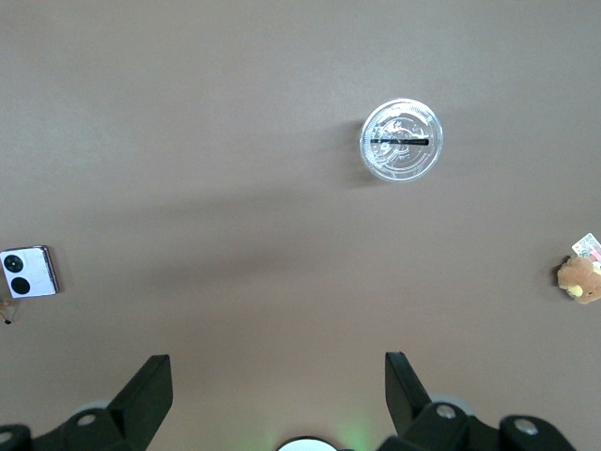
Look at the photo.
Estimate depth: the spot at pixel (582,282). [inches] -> I'd estimate 22.9 in.
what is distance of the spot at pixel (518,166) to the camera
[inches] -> That's 22.4 in.
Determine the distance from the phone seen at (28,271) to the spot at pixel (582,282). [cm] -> Somewhere around 91.2 cm.
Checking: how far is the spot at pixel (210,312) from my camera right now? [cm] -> It's roughly 63.8 cm from the lens.
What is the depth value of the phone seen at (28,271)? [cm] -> Maybe 60.4 cm.
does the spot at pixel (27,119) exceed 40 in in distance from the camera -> no
